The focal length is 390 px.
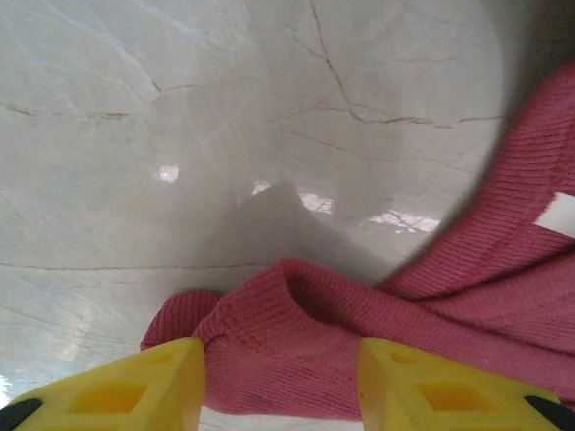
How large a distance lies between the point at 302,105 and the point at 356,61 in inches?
0.61

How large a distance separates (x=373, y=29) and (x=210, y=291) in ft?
0.287

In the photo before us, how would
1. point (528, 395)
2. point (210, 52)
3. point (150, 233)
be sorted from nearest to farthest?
point (528, 395) < point (210, 52) < point (150, 233)

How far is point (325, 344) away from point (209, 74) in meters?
0.078

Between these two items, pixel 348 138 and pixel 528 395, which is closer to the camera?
pixel 528 395

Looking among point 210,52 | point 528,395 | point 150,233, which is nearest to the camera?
point 528,395

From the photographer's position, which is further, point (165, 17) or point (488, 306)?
point (488, 306)

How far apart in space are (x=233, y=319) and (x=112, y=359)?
7.3cm

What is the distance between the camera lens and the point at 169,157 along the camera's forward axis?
0.325 ft

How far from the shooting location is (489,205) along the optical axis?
10.2 centimetres

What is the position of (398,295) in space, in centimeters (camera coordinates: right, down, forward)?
(3.4, 2.4, 12.0)

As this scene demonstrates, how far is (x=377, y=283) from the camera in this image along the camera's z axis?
121mm

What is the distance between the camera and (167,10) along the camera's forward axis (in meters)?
0.081

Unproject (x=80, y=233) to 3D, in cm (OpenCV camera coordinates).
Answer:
(-6.1, 0.5, 11.3)

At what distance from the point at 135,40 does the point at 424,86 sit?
66 millimetres

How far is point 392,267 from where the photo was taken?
0.117 m

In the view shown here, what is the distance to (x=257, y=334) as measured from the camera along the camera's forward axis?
10.2 cm

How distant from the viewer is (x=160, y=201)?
10.6 cm

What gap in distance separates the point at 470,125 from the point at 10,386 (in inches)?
7.53

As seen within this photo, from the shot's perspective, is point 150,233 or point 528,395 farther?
point 150,233

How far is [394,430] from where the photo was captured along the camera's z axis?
6.8 centimetres

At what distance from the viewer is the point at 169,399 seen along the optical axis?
66 mm

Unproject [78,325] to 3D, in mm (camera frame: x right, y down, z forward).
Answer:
(-73, 39, 134)
